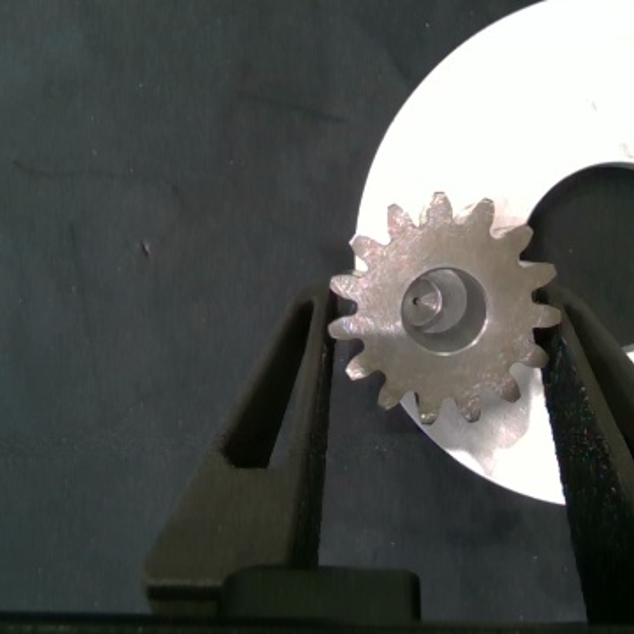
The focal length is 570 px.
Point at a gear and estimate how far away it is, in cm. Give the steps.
Location: (446, 319)
Edges: (444, 196), (444, 398)
Apparent span = 398 - 196 = 202 px
Actual span: about 3.8 cm
Distance from the camera = focal length * actual span / apparent span = 570 * 3.8 / 202 = 10.7 cm
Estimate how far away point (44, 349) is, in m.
0.16
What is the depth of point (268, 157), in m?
0.15
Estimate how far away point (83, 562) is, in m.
0.17
